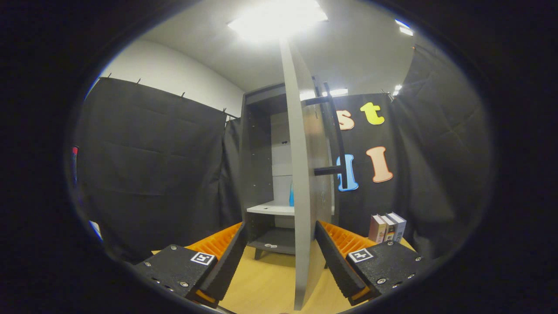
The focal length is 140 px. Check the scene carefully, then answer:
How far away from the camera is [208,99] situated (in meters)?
1.676

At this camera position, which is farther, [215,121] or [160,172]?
[215,121]

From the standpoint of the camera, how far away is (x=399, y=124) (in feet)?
2.998

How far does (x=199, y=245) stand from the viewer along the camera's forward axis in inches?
3.23

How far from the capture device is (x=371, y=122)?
105.8cm

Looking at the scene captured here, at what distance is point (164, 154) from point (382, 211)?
1.833 metres

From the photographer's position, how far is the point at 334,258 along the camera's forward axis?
8.4cm

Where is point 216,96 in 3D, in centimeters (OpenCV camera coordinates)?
(-104.1, -119.2, 184.7)

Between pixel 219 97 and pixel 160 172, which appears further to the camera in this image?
pixel 219 97

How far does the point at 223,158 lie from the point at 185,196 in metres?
0.617

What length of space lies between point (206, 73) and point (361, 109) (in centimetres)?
236.1

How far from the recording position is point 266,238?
0.644 m

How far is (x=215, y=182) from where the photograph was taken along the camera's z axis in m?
1.288

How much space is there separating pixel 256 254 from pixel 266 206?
29.0 centimetres

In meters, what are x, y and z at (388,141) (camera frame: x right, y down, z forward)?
(0.896, -0.210, 0.956)

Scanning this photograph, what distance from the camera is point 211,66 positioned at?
172.9cm

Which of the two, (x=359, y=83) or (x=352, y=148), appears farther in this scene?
(x=359, y=83)
